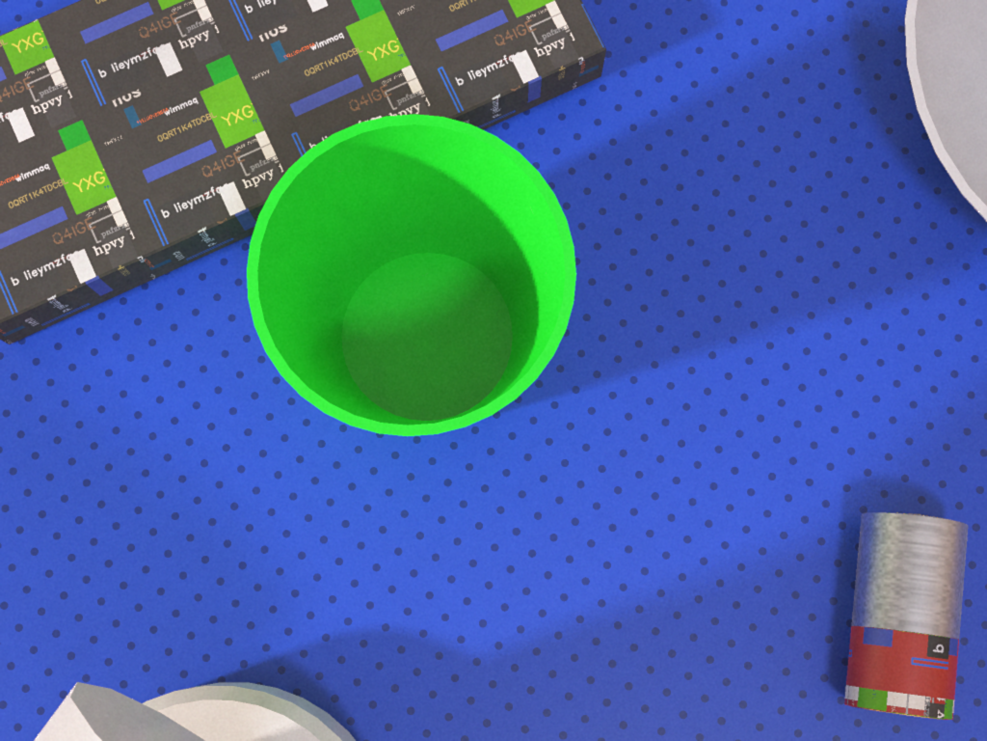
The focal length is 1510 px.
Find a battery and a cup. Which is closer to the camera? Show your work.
Battery: at (907, 615), depth ≈ 46.1 cm
Cup: at (411, 275), depth ≈ 50.9 cm
Comparison: 46.1 < 50.9
Closer: battery
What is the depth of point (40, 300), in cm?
48.4
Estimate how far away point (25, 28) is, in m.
0.499
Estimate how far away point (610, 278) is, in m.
0.512
